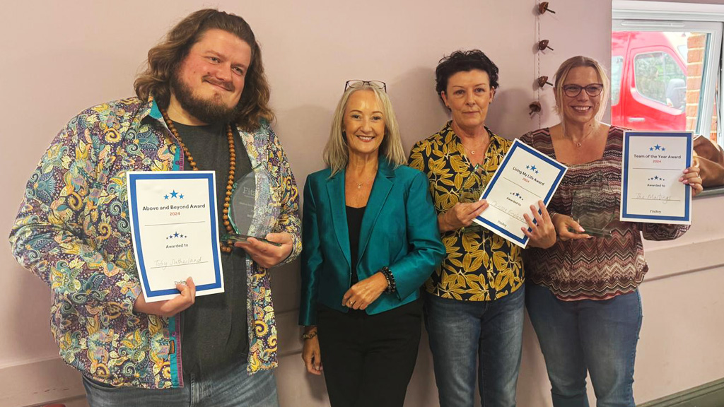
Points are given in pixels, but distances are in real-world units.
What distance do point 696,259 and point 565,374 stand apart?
1.38 metres

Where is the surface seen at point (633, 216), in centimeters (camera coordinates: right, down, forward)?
(98, 5, 171)

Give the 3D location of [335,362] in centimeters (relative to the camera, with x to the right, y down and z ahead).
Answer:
(-9, 55, 163)

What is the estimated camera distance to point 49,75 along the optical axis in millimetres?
1489

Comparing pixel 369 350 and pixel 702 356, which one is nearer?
pixel 369 350

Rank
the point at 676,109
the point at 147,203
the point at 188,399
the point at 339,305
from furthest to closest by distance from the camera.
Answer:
the point at 676,109, the point at 339,305, the point at 188,399, the point at 147,203

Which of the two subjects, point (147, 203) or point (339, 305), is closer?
point (147, 203)

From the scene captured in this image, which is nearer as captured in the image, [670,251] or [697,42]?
[670,251]

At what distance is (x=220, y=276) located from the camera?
1178 mm

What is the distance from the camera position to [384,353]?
5.29 feet

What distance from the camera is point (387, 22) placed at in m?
1.95

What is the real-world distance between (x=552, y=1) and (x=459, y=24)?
0.54 m

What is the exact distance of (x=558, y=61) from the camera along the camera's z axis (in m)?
2.30

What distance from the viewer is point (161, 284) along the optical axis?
110 centimetres

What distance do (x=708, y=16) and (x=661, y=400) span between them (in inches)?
93.6

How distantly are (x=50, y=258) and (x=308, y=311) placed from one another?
827 millimetres

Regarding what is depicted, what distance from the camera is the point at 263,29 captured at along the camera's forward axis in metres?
1.75

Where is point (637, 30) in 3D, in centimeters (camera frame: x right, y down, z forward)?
(169, -107, 291)

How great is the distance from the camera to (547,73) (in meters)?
2.29

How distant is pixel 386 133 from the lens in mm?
1708

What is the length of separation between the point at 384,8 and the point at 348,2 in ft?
0.53

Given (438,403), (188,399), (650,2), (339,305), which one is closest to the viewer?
(188,399)

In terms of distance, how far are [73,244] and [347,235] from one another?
0.80 metres
